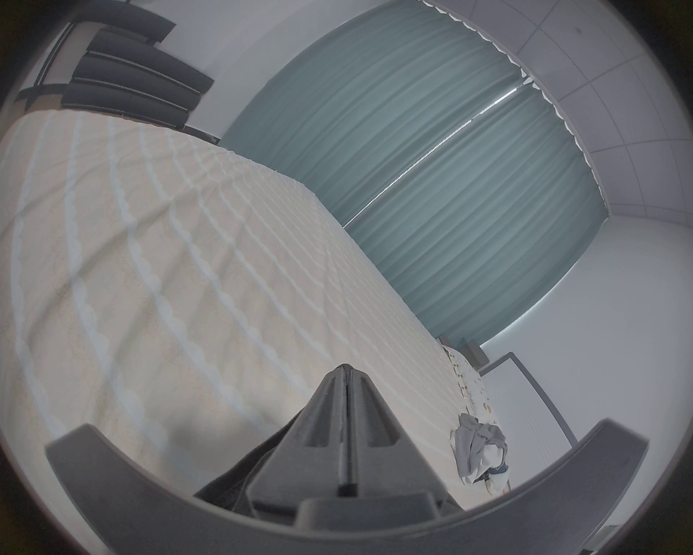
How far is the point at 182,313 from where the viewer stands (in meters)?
0.155

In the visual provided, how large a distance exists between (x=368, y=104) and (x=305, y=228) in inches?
53.84

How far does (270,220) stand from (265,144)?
5.003 feet

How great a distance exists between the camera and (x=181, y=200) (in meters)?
0.228

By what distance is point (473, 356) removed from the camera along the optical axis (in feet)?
4.584

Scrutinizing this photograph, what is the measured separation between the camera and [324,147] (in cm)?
133.9

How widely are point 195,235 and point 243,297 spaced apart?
0.389ft

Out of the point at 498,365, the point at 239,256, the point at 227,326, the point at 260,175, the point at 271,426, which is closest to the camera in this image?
the point at 271,426

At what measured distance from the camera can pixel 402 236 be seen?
1.435 m

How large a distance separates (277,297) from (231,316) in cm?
9.7

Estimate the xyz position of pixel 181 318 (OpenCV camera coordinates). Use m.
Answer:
(-0.166, 0.042, 0.150)

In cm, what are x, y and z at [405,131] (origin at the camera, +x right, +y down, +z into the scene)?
(46.4, -113.1, 118.5)

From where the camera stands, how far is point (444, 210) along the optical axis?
1308mm

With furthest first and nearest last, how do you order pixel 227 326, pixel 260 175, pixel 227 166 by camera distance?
1. pixel 260 175
2. pixel 227 166
3. pixel 227 326

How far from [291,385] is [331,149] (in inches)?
63.89

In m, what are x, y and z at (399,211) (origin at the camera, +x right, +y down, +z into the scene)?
(0.419, -0.514, 1.385)

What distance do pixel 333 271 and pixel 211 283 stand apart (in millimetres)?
381

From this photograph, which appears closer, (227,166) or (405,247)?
(227,166)

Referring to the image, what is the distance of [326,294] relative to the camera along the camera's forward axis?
431 mm

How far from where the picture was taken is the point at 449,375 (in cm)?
89.7

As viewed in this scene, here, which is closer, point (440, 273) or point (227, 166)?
point (227, 166)

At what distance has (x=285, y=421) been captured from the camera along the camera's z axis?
0.555ft

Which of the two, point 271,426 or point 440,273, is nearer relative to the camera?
point 271,426
